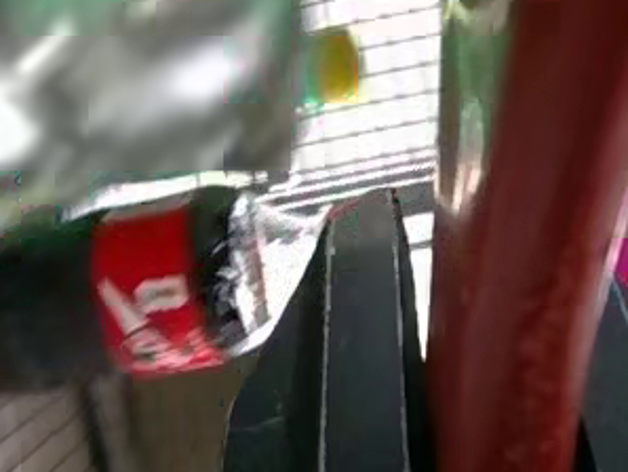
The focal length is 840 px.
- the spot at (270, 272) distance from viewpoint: 28cm
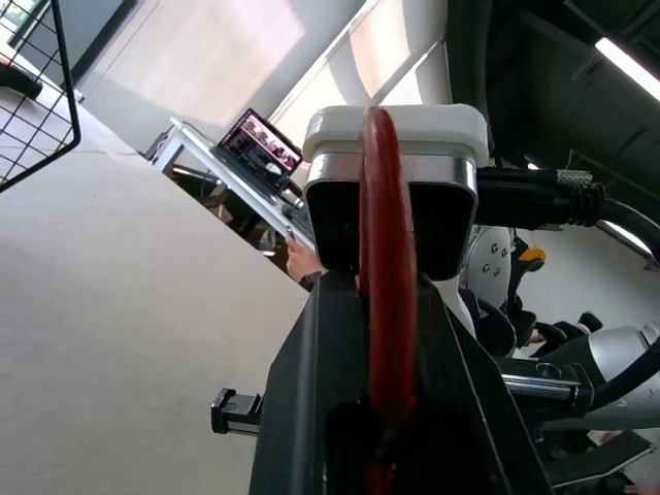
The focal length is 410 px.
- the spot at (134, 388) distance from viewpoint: 22cm
